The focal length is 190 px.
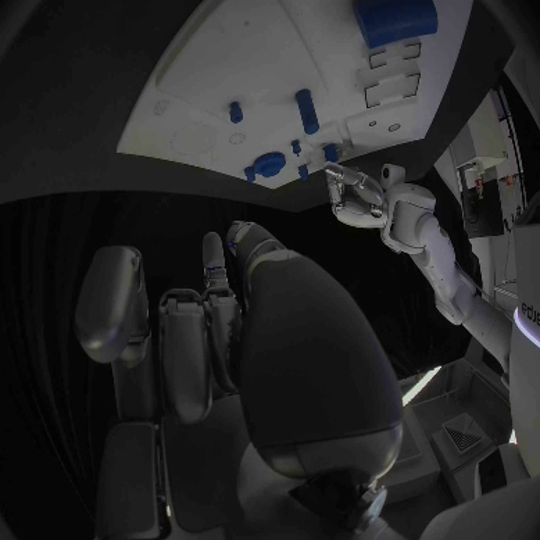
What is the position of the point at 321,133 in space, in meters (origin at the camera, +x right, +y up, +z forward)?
(0.083, 0.171, 0.260)

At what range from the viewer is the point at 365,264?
0.999 m

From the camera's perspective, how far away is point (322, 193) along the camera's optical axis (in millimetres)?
658

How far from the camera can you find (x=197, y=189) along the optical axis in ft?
1.252

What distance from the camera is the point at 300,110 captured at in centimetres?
16.6

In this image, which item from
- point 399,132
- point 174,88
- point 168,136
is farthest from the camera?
point 399,132

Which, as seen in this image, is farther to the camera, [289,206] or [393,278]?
[393,278]

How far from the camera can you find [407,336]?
38.72 inches

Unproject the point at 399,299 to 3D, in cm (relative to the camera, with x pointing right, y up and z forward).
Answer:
(79.5, -13.3, 98.7)

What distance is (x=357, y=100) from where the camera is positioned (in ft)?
0.636

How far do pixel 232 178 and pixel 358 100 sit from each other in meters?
0.276

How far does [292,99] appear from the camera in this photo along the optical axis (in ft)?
0.563

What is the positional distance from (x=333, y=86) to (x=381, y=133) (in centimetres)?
15.6

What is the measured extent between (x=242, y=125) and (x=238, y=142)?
3.7 cm

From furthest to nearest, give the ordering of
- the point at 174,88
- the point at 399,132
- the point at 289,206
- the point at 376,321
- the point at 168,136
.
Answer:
the point at 376,321
the point at 289,206
the point at 399,132
the point at 168,136
the point at 174,88

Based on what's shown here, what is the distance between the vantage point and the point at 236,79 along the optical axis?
0.434ft

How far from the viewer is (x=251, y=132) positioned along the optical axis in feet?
0.778

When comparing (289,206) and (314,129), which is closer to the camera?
(314,129)

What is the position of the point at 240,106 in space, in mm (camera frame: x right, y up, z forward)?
(-28, 139, 168)

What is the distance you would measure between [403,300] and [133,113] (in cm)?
131.7

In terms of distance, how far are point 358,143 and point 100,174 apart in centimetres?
43.5

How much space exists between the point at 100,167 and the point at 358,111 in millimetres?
373
